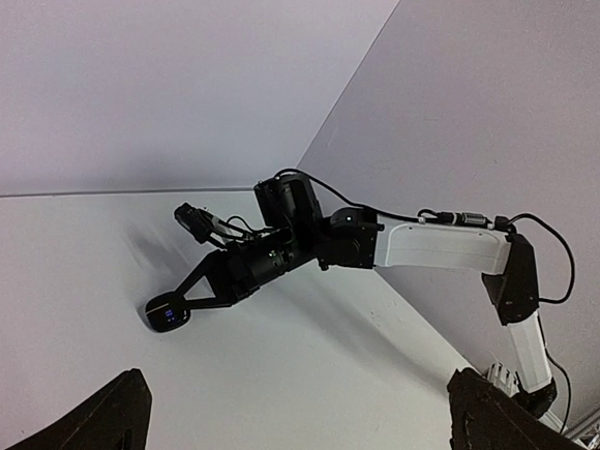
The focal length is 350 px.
Which lies at a shorter distance from the camera: the spot at pixel column 543, row 262 or the spot at pixel column 112, row 234? Answer: spot at pixel column 112, row 234
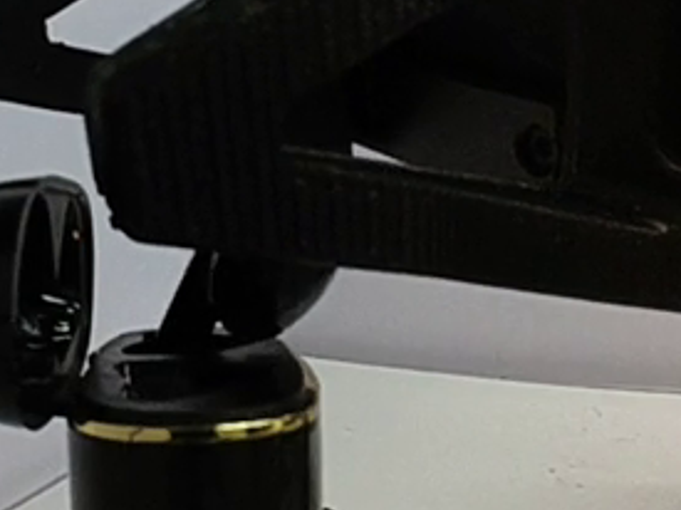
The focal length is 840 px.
Which lies at a shorter distance from the camera: the spot at pixel column 615, row 293 or the spot at pixel column 474, row 97? Answer: spot at pixel column 615, row 293
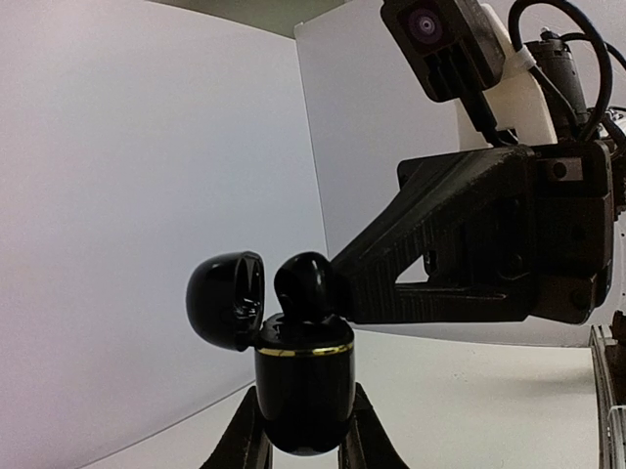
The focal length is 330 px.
Which lies at a shorter distance from the camera: the spot at pixel column 288, row 382 or the spot at pixel column 493, row 301? Answer: spot at pixel column 288, row 382
